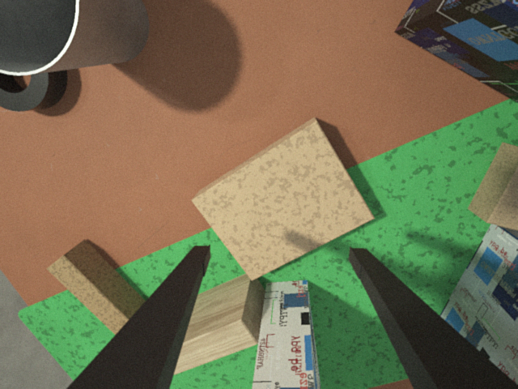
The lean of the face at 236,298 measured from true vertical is 0 degrees.
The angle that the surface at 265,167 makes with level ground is 0 degrees.
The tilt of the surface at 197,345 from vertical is 90 degrees.
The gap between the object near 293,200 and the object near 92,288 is 109 mm.
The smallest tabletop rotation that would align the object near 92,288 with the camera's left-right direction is 52 degrees.
